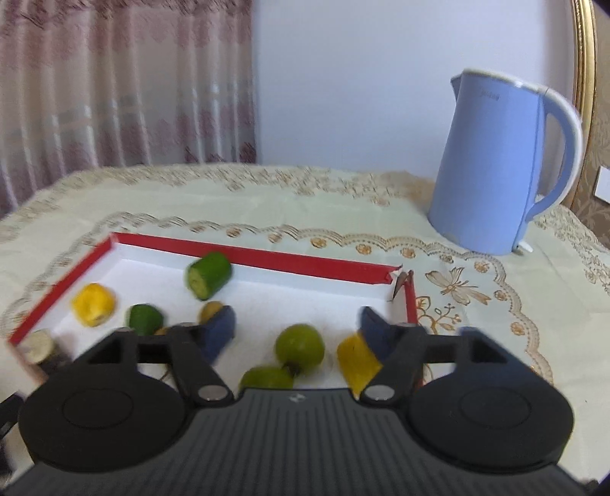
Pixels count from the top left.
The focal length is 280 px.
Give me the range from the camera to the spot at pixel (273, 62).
104.8 centimetres
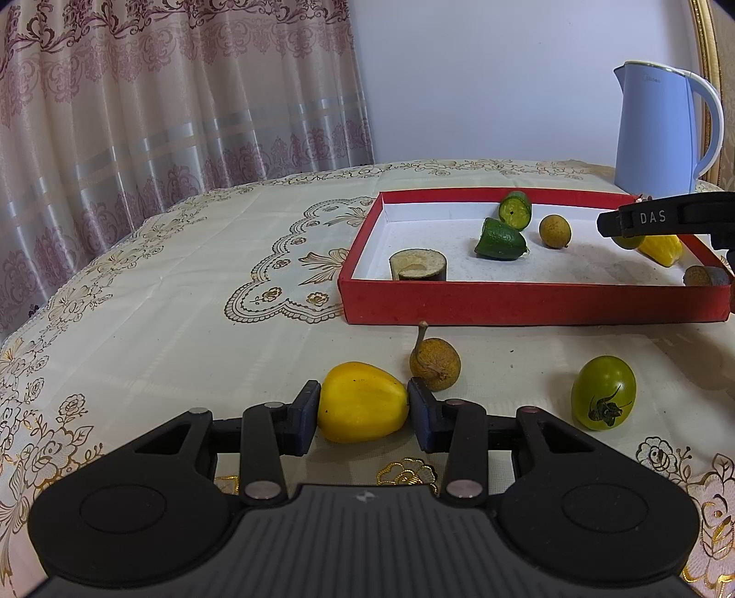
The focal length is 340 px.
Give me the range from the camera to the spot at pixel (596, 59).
73.4 centimetres
